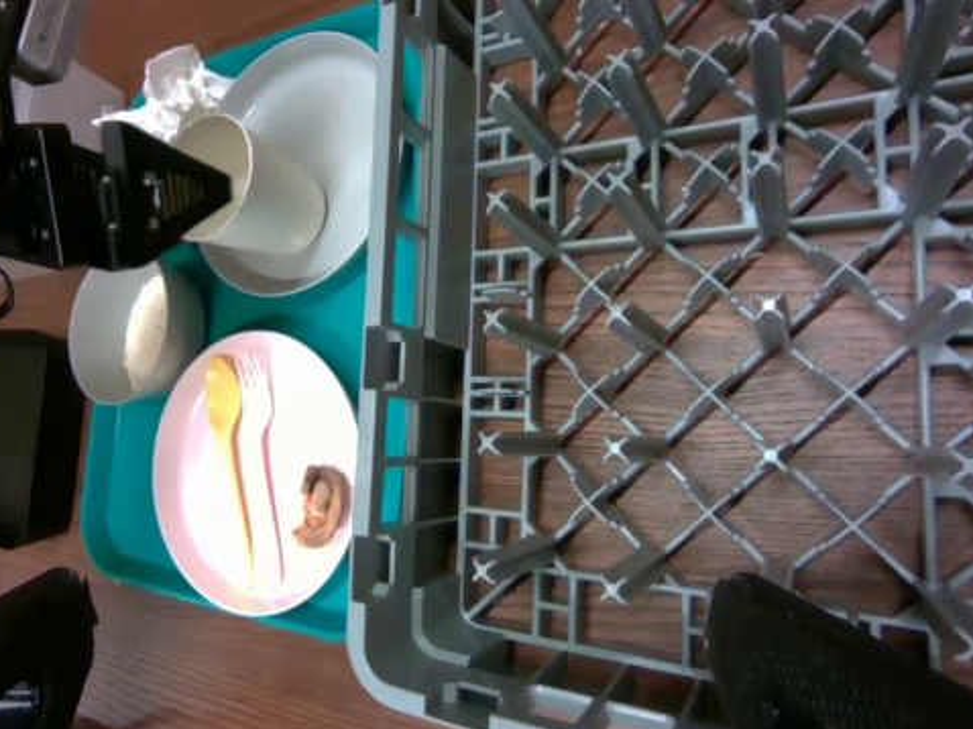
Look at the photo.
**Please say if the small white cup located at 271,220 is on the left or right of the tool.**
left

**Side offset from my fingertips to the round pale pinkish-white plate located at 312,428? Give it in centimeters. Positive means right.**
-5.9

**Whether the teal tray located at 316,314 is to the gripper's right.**
No.

**how much further does the gripper need to advance to be level with the round pale pinkish-white plate
Give it in centimeters.**
30.5

